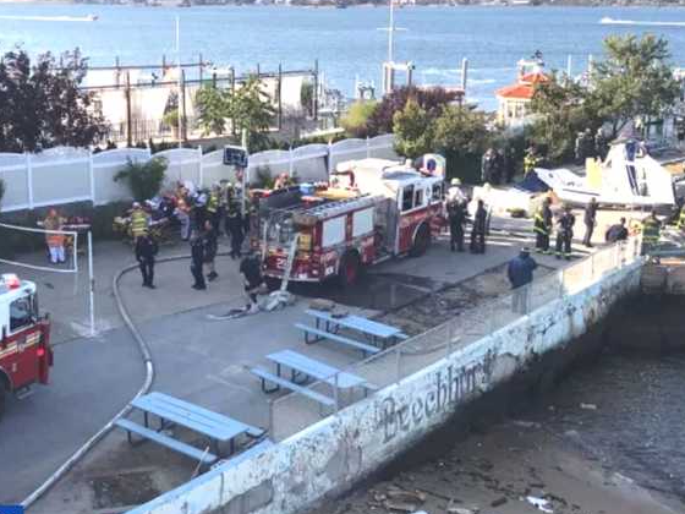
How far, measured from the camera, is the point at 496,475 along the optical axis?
16.3 metres

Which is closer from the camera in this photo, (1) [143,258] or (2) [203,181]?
(1) [143,258]

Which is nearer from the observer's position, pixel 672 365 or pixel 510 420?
pixel 510 420

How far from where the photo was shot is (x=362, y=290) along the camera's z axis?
2239 centimetres

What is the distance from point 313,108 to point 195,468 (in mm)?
35154

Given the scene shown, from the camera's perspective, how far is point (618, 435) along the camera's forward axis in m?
18.3

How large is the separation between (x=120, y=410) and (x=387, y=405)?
396 cm

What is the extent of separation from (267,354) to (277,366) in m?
1.01

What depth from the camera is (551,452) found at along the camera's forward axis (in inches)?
686

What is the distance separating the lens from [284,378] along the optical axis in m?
16.5

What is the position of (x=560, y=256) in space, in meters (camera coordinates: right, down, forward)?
(5.37, -0.02, 25.41)

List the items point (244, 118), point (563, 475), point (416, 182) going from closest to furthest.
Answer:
point (563, 475), point (416, 182), point (244, 118)

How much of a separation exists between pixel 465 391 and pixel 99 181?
12.9 meters

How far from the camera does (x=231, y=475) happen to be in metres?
12.8

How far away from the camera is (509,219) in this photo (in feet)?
99.1

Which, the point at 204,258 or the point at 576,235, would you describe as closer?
the point at 204,258

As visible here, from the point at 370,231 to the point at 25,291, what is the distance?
9.72m

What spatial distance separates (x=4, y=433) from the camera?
14690mm

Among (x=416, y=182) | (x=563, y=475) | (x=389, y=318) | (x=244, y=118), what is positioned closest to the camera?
(x=563, y=475)

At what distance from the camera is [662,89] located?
41465 mm

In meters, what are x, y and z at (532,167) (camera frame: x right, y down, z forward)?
(6.45, -3.05, 35.08)

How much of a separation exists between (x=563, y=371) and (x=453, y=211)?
5.94m

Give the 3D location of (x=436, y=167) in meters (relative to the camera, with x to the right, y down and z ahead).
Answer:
(2.75, -2.64, 30.44)
